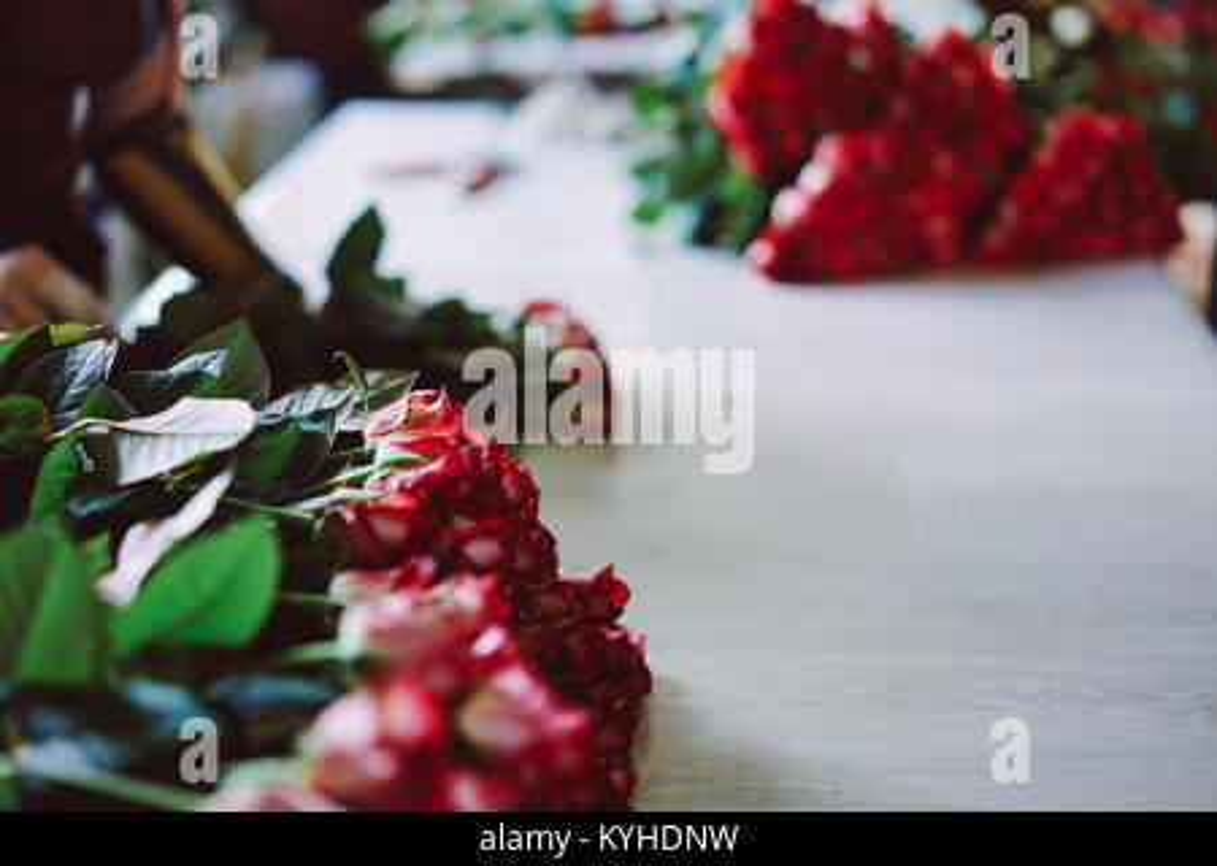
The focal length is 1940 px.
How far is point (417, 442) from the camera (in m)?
0.81
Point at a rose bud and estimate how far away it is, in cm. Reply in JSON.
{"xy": [379, 745], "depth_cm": 63.3}
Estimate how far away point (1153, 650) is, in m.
0.97
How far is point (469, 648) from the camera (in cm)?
68.0
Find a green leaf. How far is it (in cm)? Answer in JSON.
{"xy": [166, 439], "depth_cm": 77.8}
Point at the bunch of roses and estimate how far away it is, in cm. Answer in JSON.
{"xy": [520, 566], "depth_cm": 81.4}
